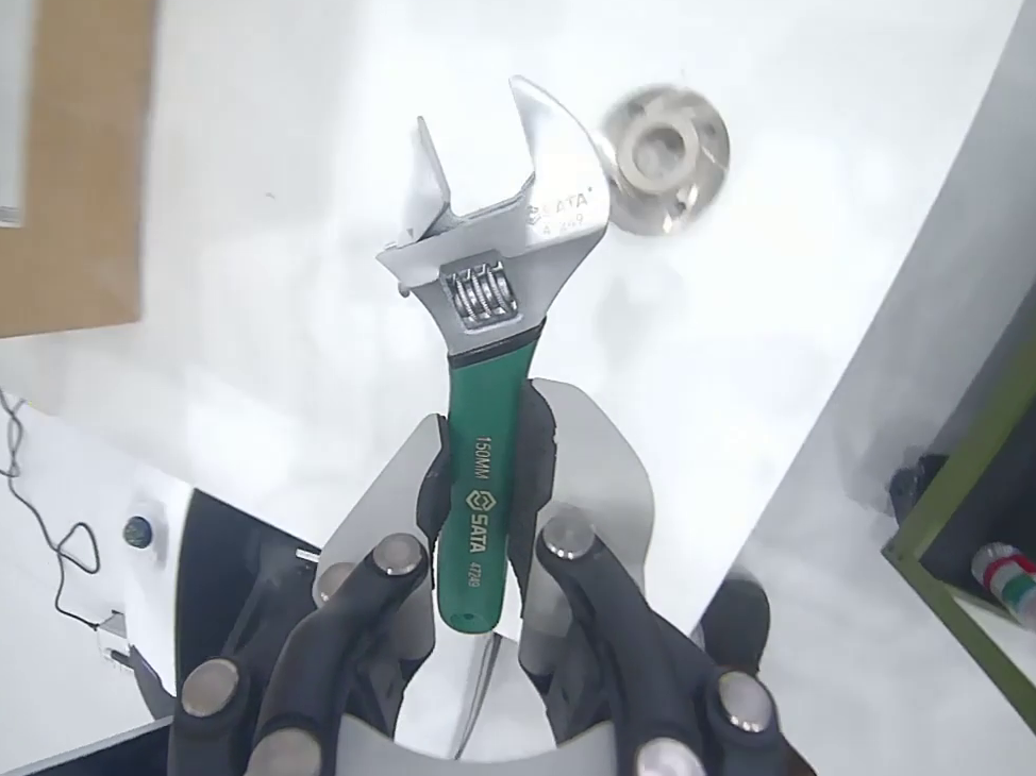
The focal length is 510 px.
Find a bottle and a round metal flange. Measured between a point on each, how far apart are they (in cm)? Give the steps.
Bottle: at (1024, 587), depth ≈ 56.1 cm
Round metal flange: at (664, 159), depth ≈ 20.1 cm
Gap across the image ≈ 66.1 cm
Depth gap = 56.1 - 20.1 = 36.0 cm
Straight-line distance = √(gap across the image² + depth gap²) = √(66.1² + 36.0²) = 75.3 cm
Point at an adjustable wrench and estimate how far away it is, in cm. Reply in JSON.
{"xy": [495, 309], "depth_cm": 10.0}
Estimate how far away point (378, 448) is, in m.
0.290
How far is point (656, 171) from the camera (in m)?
0.203
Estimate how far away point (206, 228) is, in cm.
28.5
